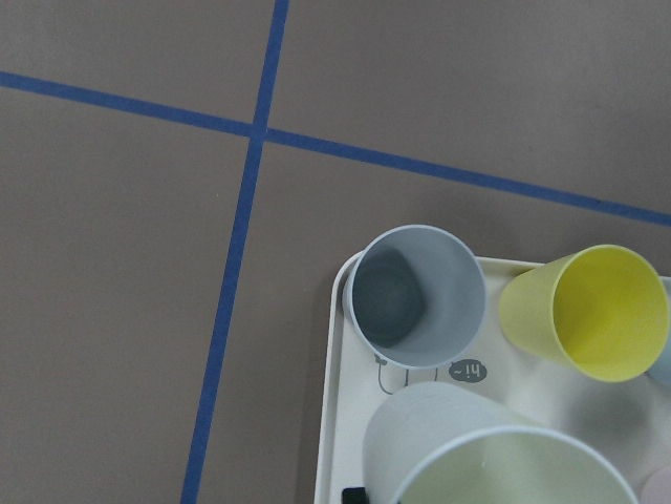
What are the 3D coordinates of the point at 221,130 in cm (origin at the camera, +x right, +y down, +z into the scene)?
(-7.9, -8.6, 33.9)

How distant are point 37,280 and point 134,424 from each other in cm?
11.0

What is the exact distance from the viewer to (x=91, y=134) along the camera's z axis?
0.325m

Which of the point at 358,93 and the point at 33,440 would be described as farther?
the point at 358,93

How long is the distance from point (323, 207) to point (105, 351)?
0.171m

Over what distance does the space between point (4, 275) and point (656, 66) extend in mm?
514

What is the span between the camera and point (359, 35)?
36.4 centimetres

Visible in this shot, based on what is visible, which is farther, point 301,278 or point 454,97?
point 454,97

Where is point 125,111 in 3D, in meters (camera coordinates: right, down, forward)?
(-0.143, -0.097, 0.330)

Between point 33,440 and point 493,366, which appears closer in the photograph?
point 33,440

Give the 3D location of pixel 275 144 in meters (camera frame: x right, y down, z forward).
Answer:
(-0.043, -0.078, 0.344)

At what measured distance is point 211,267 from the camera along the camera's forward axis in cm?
32.7

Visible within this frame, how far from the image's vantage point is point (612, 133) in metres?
0.389

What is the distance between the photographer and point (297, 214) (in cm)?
34.1

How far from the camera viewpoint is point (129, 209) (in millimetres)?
323

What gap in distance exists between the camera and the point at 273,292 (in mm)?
331

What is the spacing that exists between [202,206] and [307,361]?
0.127 meters

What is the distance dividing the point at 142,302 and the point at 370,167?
0.597 feet

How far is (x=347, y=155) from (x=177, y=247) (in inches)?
5.29

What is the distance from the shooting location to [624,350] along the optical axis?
0.298 metres

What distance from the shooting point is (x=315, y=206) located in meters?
0.343

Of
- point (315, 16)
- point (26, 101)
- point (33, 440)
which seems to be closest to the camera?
point (33, 440)

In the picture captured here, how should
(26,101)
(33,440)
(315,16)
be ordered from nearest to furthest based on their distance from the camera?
1. (33,440)
2. (26,101)
3. (315,16)
